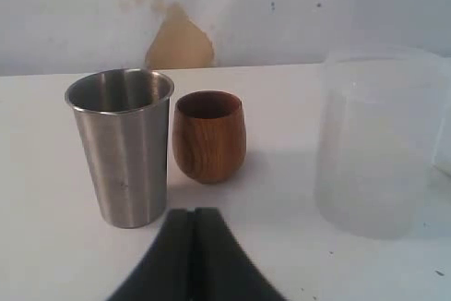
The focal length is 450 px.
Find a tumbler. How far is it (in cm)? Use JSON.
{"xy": [123, 148], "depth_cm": 35.1}
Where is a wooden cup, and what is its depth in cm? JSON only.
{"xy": [208, 135], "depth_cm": 42.9}
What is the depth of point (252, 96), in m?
0.649
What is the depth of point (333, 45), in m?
0.754
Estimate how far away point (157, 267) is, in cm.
8.5
